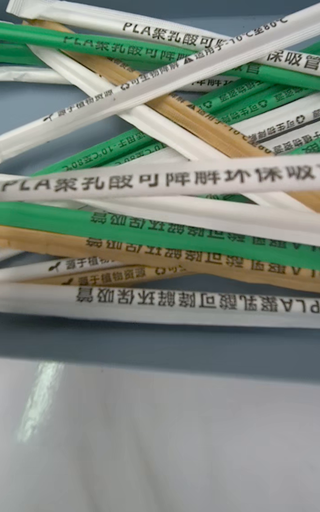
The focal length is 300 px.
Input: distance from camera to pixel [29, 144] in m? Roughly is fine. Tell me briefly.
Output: The camera is 0.13 metres from pixel [29, 144].
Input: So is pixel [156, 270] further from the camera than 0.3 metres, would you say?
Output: Nope
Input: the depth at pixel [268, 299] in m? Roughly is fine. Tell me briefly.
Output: It's roughly 0.13 metres from the lens.
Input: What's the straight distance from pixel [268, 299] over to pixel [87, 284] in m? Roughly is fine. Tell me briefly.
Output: Roughly 0.07 metres.
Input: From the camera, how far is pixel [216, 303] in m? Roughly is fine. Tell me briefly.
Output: About 0.13 metres from the camera.
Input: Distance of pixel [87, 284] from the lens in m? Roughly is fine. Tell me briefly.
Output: Close to 0.13 metres.
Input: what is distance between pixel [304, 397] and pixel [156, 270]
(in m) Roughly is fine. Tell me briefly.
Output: The distance is about 0.07 metres.
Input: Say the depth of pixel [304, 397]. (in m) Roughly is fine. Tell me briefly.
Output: The camera is 0.14 metres from pixel [304, 397].
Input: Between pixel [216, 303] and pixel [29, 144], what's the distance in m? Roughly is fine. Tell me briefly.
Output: ~0.10 metres
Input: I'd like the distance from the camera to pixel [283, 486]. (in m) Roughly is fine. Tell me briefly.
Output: Close to 0.14 metres.
